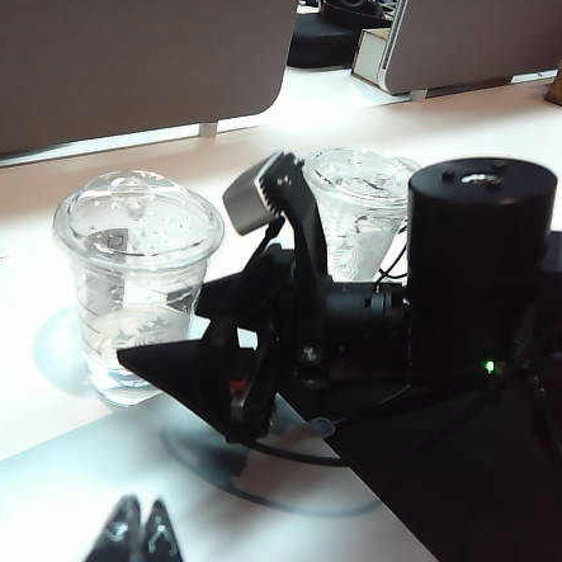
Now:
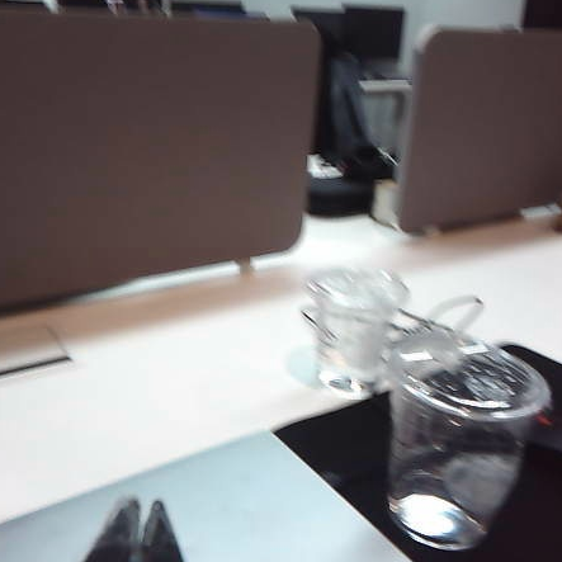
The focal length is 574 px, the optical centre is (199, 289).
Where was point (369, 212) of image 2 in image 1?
[352, 67]
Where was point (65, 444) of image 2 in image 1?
out of view
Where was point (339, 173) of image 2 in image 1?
[315, 9]
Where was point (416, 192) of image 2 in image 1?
[411, 44]
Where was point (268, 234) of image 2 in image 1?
[237, 88]
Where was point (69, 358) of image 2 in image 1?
out of view
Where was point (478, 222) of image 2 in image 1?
[466, 85]
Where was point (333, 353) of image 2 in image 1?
hidden
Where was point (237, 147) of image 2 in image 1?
out of view
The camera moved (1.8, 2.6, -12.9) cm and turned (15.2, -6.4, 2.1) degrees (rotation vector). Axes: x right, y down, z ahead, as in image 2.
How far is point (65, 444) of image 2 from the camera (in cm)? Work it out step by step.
Same point in image 1: out of view, so can't triangulate
Depth ≈ 49.4 cm
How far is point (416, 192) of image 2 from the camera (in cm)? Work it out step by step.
Same point in image 1: (411, 44)
Lens distortion: small
With the camera's turn undone = (411, 44) rotated by (-15.2, 6.4, -2.1) degrees = (462, 194)
Shift in x = 462 − 416 = 46 px
Pixels from centre = 462 − 199 = 263 px
Depth = (focal length × move right − pixels from centre × move ahead) ÷ shift = (574 × 1.8 − 263 × (-12.9)) ÷ 46 = (1033.2 − (-3392.7)) ÷ 46 = 4425.9 ÷ 46 = 96.2 cm
